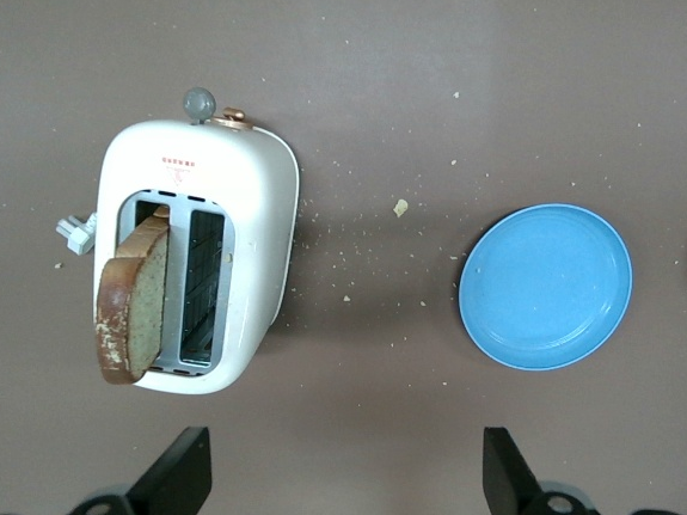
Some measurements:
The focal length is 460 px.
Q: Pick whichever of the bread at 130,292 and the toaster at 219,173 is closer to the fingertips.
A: My pick is the bread.
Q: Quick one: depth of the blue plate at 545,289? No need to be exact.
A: The blue plate sits about 541 millimetres away.
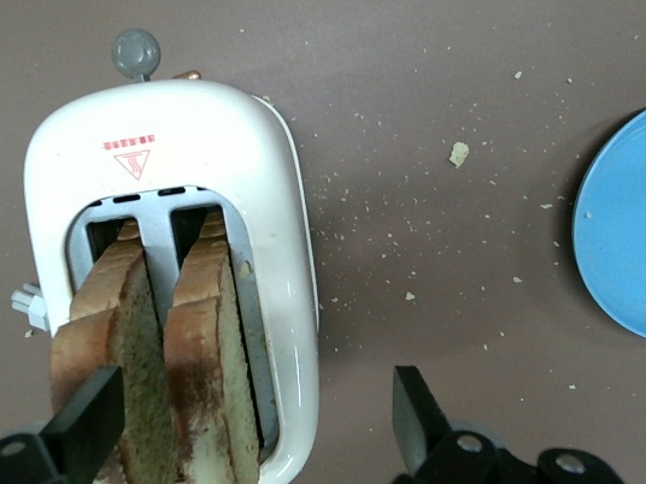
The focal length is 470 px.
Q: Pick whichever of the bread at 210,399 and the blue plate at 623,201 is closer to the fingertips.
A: My pick is the bread.
